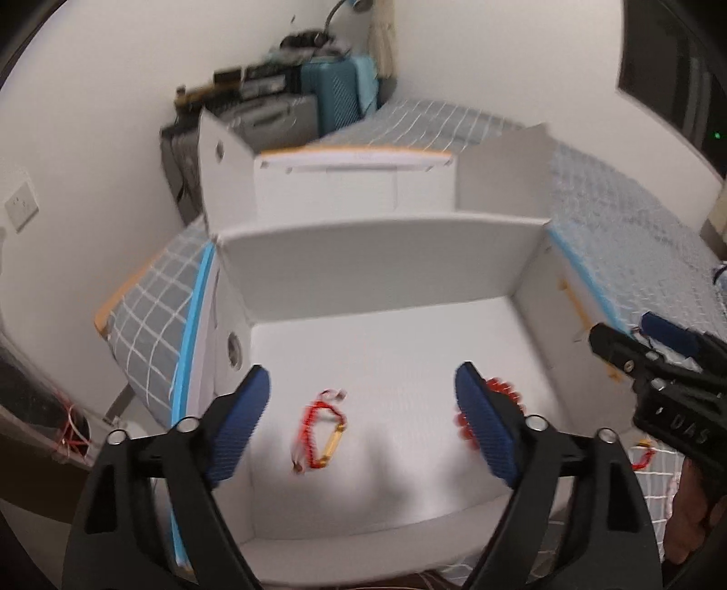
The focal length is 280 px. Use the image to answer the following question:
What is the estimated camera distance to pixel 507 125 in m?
0.852

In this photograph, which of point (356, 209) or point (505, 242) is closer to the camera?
point (505, 242)

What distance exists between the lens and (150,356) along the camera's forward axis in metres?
0.267

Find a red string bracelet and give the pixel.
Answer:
(324, 427)

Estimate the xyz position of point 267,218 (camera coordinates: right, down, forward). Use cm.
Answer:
(-15.1, -12.9, 41.9)

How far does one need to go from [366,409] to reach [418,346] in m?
0.089

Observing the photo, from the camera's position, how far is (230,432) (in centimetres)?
7.2

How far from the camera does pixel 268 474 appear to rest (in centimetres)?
19.8

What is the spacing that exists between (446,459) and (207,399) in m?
0.202

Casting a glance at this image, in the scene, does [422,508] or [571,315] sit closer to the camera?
[422,508]

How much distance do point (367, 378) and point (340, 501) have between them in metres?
0.122

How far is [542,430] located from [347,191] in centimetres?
43.2

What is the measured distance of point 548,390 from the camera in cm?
25.3

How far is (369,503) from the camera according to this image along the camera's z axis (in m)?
0.188

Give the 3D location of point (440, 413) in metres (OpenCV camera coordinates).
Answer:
(0.074, 0.110, 0.243)

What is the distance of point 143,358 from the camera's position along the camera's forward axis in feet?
0.879

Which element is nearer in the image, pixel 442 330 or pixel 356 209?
pixel 442 330

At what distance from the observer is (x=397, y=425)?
0.236 meters
